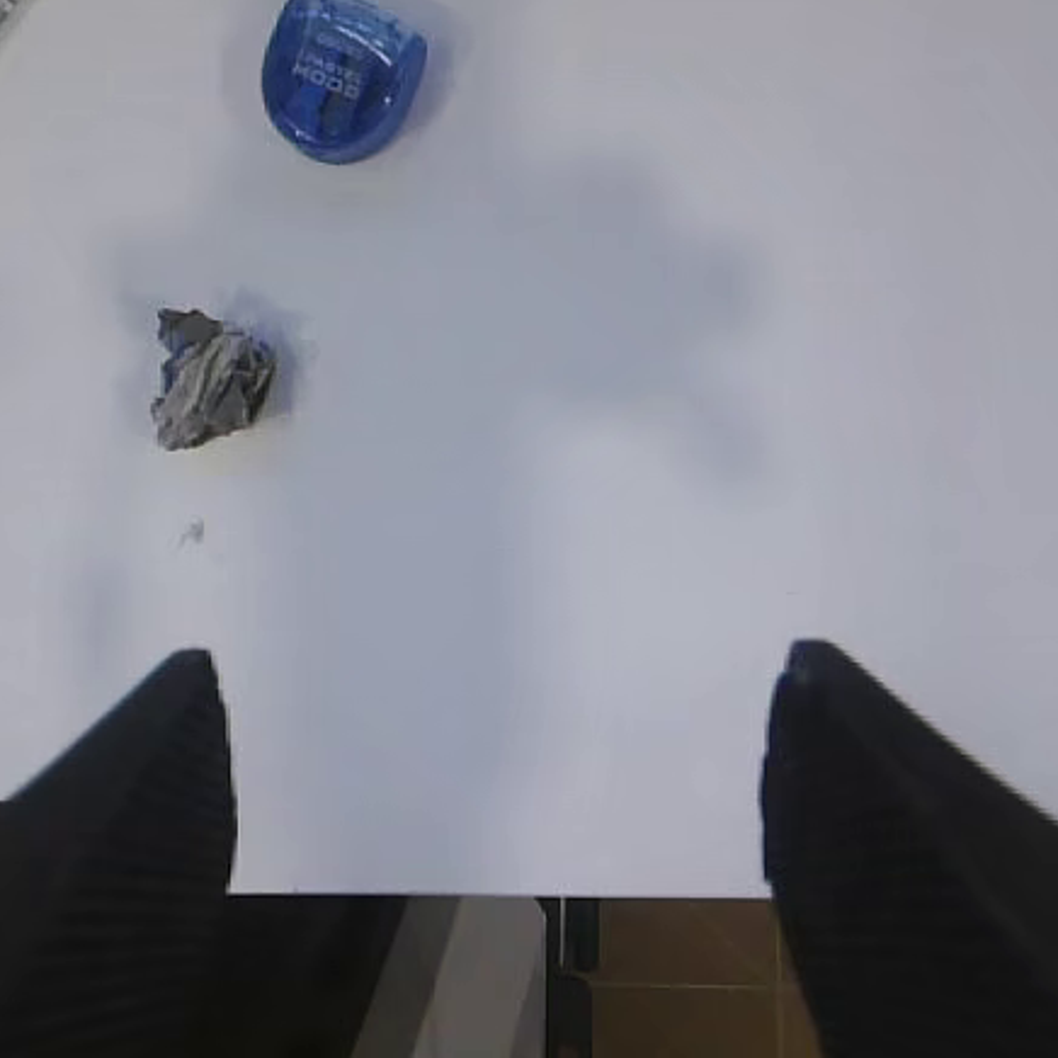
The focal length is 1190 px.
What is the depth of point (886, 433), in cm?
30.2
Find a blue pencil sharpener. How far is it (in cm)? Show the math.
Position in the image: (340, 64)
Edges: (308, 153), (368, 2)
Span in pixels = √((368 - 308)² + (153 - 2)²) = 162 px
True span ≈ 4.1 cm
Depth = focal length × true span / span in pixels = 1190 × 4.1 / 162 = 30.1 cm
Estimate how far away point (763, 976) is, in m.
1.086
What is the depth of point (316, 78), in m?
0.296
